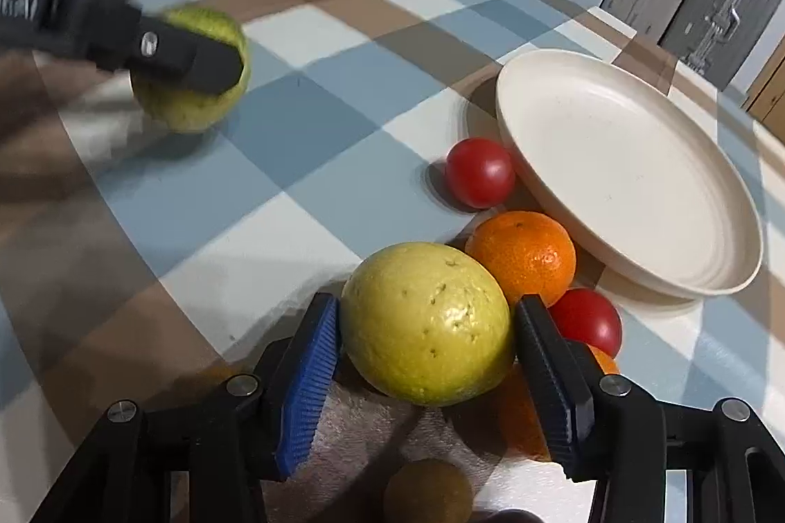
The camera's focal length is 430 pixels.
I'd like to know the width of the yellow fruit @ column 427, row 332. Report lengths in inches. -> 1.8 in wide.
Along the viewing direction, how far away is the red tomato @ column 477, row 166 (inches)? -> 6.9 in, roughly.
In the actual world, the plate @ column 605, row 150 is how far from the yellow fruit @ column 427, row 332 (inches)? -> 7.9 in
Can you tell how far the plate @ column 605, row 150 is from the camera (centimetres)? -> I'd say 25.1 cm.
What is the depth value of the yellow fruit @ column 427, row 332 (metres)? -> It's about 0.097 m away.
